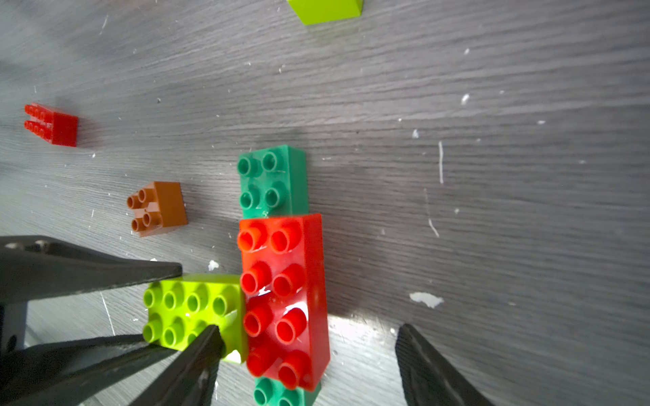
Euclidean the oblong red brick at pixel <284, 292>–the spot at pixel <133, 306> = 21.8 centimeters.
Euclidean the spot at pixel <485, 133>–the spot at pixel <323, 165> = 7.2 centimeters.
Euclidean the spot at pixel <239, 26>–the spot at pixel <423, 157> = 13.6 centimeters.
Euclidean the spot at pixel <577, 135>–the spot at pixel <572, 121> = 0.5 centimeters.
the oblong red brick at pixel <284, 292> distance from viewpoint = 9.1 centimeters.
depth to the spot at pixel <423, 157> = 10.1 centimeters.
